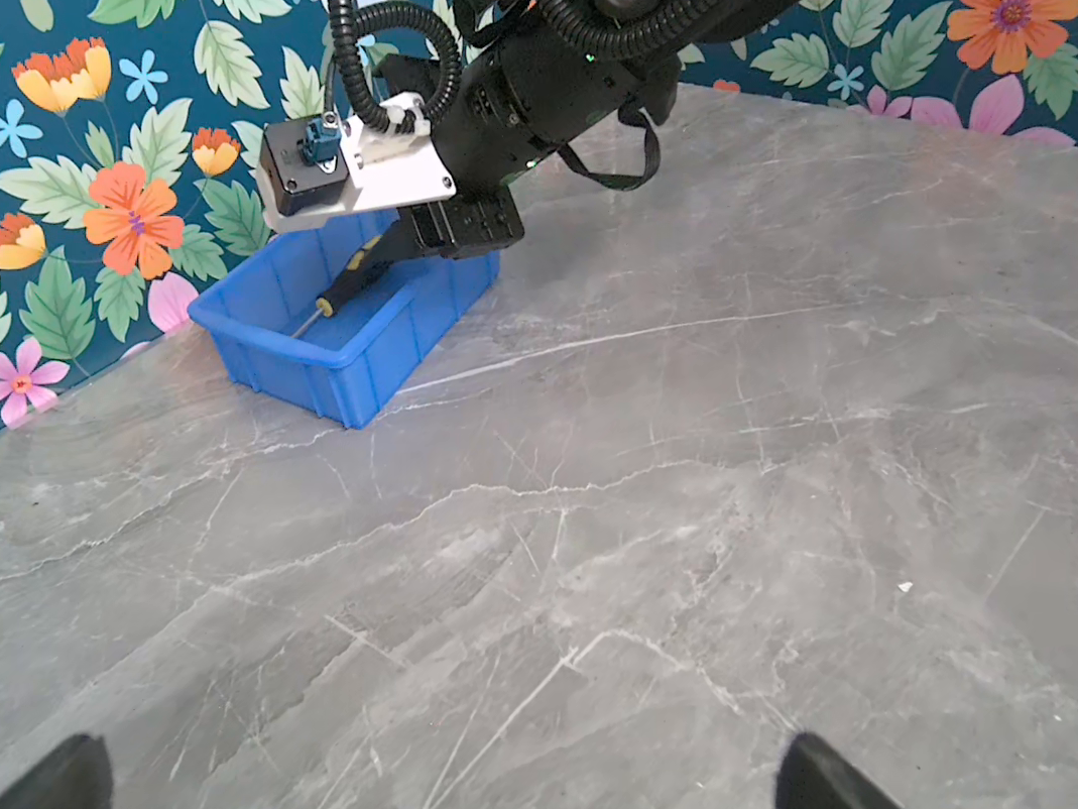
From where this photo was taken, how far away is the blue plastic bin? approximately 386 millimeters
